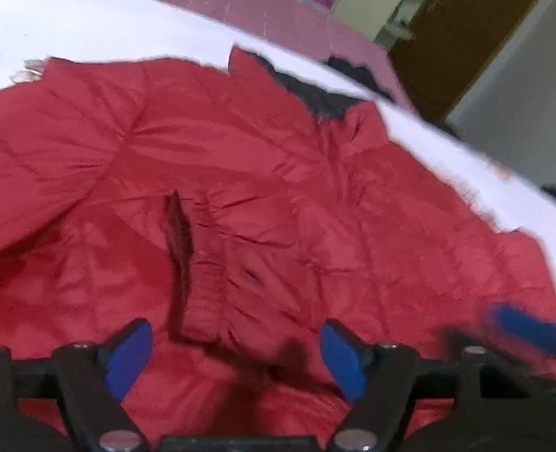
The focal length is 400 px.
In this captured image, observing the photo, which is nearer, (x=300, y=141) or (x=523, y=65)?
(x=300, y=141)

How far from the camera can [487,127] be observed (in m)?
2.843

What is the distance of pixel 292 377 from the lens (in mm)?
190

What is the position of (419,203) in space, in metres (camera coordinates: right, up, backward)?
(0.134, 0.022, -0.368)

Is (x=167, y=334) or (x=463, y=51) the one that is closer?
(x=167, y=334)

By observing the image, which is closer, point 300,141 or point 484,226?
point 300,141

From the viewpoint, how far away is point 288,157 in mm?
304

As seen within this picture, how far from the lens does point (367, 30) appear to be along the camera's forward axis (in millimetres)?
2219

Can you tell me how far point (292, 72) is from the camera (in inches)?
17.75

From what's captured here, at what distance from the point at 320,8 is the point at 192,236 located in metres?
2.310

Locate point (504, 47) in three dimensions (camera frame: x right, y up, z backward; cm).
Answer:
(184.4, 141.2, -264.4)

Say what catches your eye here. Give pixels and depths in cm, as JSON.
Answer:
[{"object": "red jacket", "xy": [248, 201], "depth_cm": 25.7}, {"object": "white bedsheet", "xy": [34, 12], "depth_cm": 30.3}]

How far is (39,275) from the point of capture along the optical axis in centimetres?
15.9

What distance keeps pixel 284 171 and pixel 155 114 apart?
0.333 feet

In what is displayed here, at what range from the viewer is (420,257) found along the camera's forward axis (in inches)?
12.68

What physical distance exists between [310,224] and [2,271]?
0.633ft

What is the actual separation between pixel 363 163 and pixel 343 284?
0.141 m

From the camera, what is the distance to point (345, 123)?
39.2 centimetres
